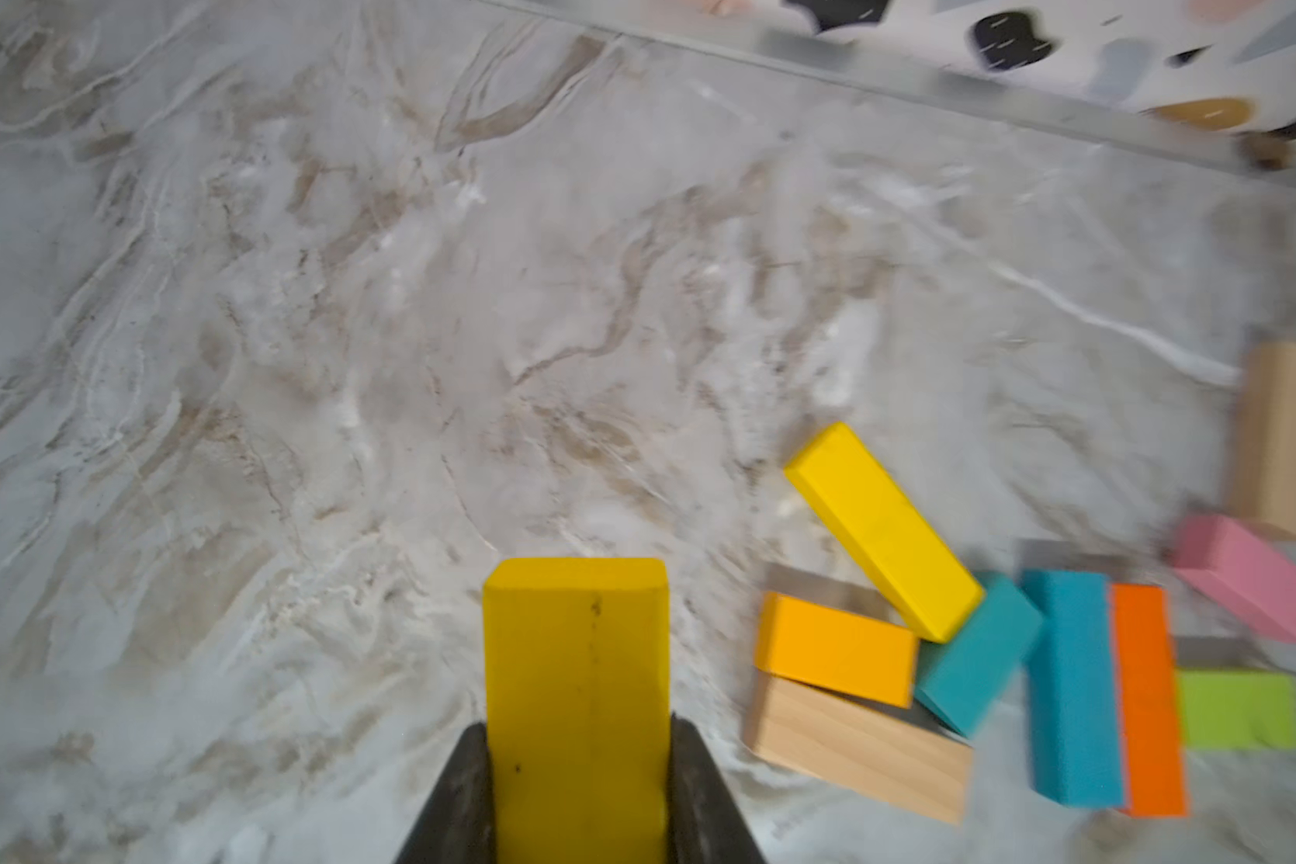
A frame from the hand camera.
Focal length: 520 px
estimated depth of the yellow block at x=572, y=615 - 3 inches
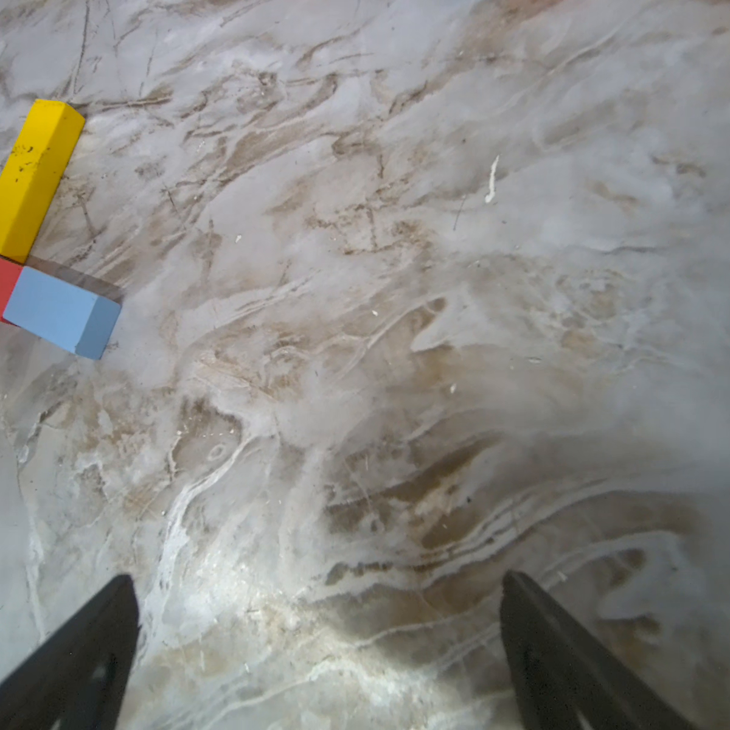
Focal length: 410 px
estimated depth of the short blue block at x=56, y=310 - 8 inches
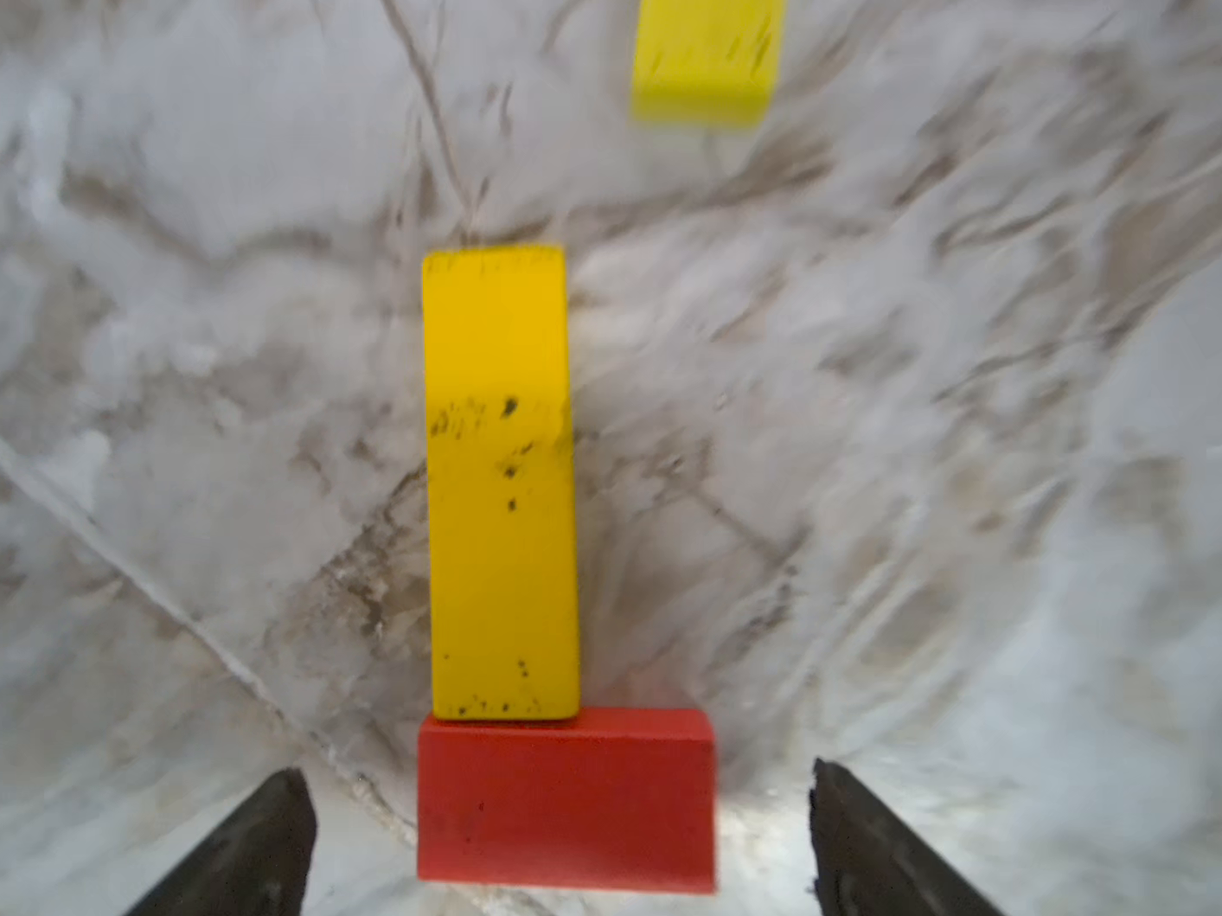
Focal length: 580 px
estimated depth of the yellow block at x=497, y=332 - 5 inches
